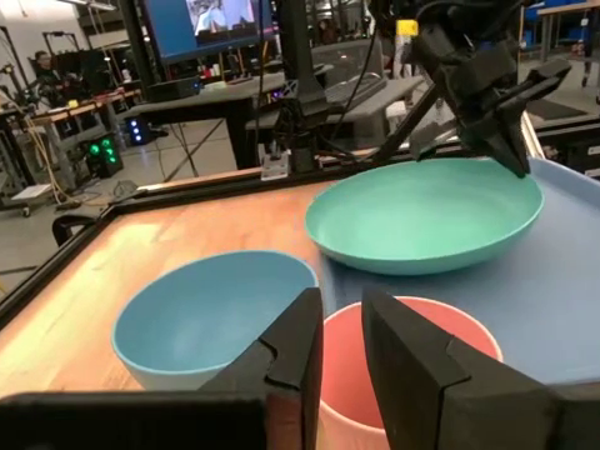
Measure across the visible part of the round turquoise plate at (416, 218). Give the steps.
Physical span ≈ 25.0 cm
Edge pixels: (306, 228), (542, 206)
Span in the image = √((542 - 306)² + (228 - 206)²) = 237 px
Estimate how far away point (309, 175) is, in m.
0.735
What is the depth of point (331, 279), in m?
0.406
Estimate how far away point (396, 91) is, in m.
1.199
